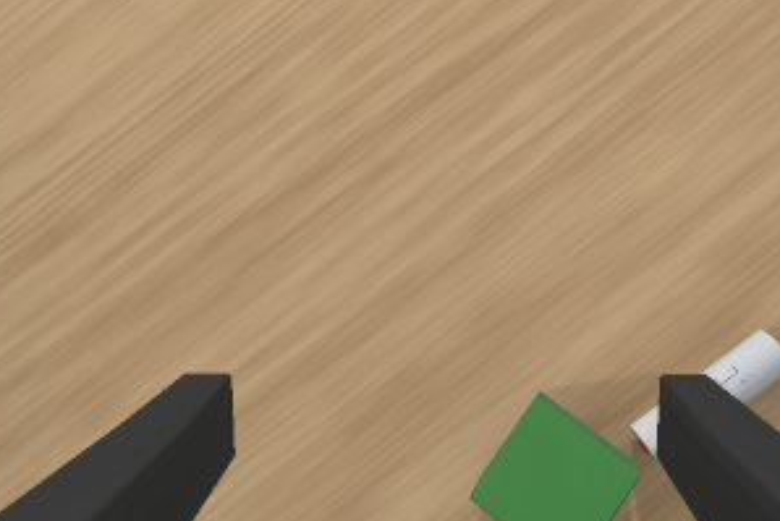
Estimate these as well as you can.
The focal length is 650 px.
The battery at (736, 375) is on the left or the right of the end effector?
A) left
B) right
B
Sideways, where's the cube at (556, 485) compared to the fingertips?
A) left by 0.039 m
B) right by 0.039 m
B
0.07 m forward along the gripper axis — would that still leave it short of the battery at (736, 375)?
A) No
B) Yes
B
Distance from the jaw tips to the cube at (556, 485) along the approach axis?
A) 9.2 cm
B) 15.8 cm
A
